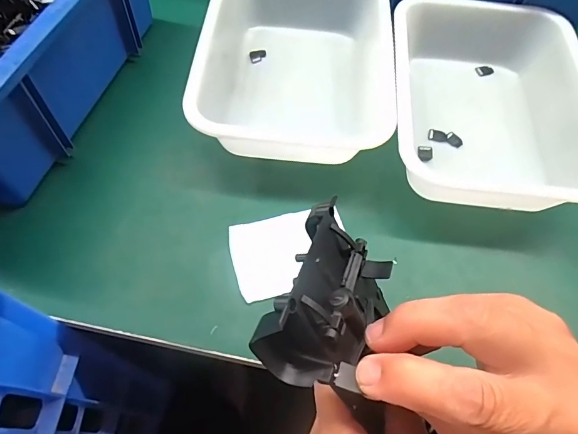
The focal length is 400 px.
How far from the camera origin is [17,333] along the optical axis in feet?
0.916

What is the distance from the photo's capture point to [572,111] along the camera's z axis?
1.238ft

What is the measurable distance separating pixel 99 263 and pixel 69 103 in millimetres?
146

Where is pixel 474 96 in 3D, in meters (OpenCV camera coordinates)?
(0.212, -0.137, 0.454)

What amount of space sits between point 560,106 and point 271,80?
296 millimetres

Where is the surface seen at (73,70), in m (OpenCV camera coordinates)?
(-0.190, -0.129, 0.352)

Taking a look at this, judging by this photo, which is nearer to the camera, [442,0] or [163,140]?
[163,140]

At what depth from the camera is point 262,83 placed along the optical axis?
0.442 meters

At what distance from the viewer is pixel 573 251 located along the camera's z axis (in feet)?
1.172

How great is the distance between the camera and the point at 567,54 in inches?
15.92

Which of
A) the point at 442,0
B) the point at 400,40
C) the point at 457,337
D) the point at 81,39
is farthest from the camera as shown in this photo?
the point at 442,0

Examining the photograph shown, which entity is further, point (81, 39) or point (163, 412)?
point (163, 412)

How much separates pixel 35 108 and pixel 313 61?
0.934ft

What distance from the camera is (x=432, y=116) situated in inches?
16.92

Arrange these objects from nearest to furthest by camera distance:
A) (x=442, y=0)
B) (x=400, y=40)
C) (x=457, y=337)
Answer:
(x=457, y=337), (x=400, y=40), (x=442, y=0)

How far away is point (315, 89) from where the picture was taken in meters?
0.433

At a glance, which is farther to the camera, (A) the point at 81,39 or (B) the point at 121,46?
(B) the point at 121,46

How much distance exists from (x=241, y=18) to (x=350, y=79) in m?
0.154

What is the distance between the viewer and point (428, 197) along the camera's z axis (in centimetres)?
37.4

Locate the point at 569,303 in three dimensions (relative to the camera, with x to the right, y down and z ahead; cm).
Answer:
(23.6, 7.2, 33.5)

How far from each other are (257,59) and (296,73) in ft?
0.163

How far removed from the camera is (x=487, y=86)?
46.0 cm

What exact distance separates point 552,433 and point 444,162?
294 mm
